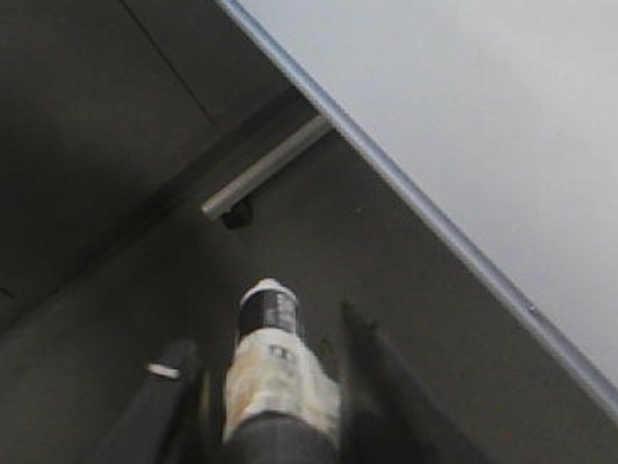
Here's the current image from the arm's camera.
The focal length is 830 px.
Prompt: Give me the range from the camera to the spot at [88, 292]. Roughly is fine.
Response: 140 cm

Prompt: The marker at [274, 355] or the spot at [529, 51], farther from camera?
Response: The spot at [529, 51]

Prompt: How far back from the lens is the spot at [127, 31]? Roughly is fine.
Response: 103 cm

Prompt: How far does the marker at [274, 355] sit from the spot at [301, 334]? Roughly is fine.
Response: 2 cm

